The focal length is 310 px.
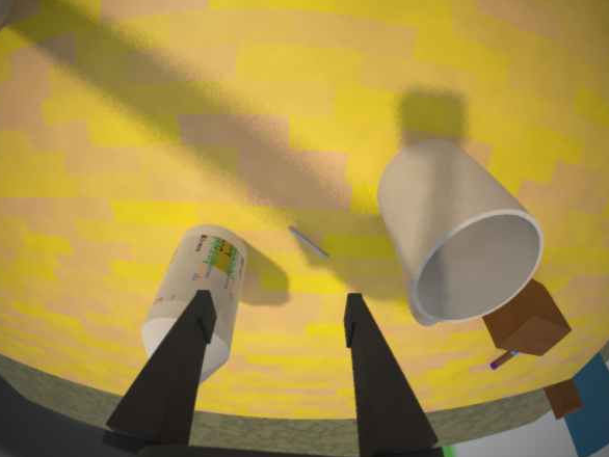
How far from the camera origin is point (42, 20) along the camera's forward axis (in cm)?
13.8

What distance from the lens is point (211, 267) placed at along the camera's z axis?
21.2cm

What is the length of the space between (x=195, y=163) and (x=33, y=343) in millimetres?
531

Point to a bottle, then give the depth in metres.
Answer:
(192,270), 0.204 metres

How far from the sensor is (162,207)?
0.24 meters

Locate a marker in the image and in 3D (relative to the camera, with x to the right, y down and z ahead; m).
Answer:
(502, 359), at (0.312, 0.206, 0.392)

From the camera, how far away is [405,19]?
0.16m

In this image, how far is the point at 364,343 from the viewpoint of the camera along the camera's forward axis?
110 millimetres

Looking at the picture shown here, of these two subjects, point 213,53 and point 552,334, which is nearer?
point 213,53

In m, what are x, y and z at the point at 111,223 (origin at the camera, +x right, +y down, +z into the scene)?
(-0.176, -0.005, 0.248)

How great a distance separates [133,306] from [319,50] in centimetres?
32.2

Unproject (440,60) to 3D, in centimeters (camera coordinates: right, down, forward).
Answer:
(9.1, -11.3, 17.5)

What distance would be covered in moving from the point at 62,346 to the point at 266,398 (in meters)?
0.36

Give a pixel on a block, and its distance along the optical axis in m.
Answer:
[528, 322], 0.223 m

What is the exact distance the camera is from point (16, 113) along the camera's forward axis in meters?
0.18

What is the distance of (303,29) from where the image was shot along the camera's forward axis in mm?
166

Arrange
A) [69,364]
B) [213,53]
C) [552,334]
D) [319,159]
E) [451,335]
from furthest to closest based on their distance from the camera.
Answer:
[69,364]
[451,335]
[552,334]
[319,159]
[213,53]

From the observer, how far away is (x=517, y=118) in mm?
195

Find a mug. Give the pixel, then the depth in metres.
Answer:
[473,258], 0.210 metres

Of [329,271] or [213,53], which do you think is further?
[329,271]

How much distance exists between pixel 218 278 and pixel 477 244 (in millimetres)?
193
